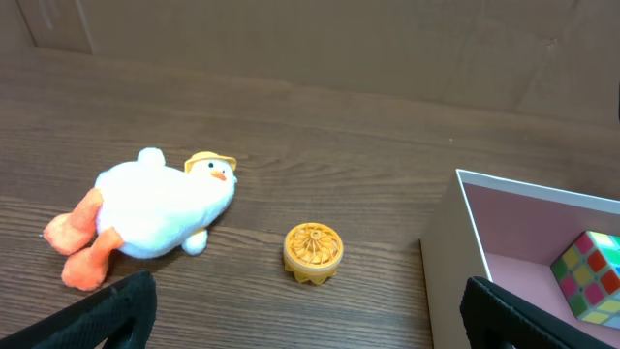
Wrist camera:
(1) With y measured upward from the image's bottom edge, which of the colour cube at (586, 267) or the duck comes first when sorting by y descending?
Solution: The duck
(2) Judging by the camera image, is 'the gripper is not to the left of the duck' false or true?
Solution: True
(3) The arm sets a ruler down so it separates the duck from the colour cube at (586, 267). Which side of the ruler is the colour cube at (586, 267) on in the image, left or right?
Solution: Right
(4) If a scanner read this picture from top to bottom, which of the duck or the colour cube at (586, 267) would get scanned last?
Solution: The colour cube
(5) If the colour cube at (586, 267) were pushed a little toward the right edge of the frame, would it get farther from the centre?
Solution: Yes
